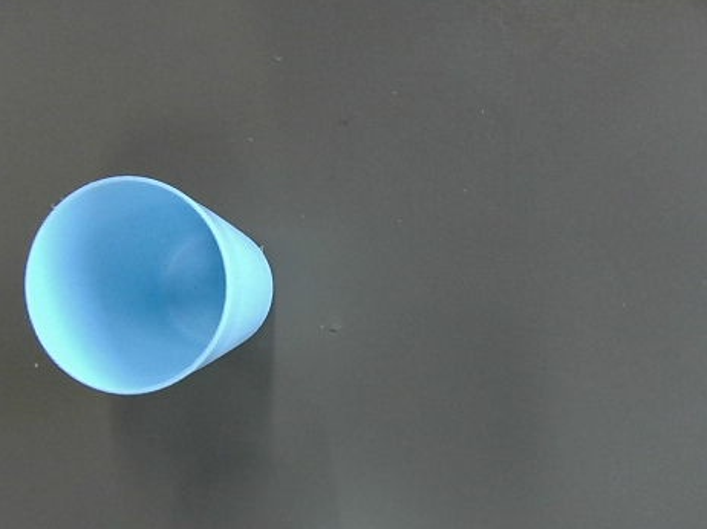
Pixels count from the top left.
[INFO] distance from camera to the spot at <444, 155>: 31.7 cm
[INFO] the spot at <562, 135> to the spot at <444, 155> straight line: 5.2 cm
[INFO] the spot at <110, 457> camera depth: 33.9 cm
